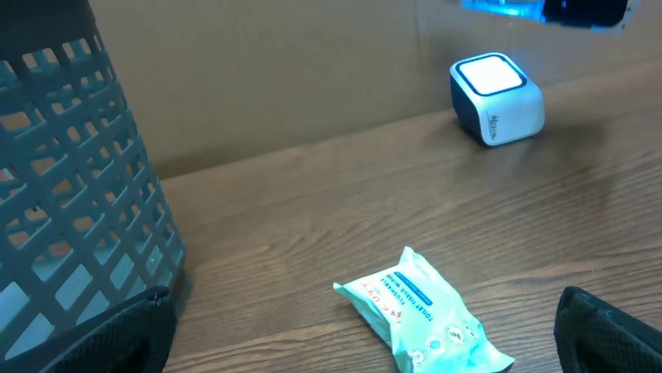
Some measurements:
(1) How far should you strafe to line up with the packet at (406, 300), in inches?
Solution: right 1.3
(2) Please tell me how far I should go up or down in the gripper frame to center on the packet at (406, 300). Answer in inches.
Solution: down 4.8
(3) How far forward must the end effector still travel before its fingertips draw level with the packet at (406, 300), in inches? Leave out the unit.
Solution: 4.9
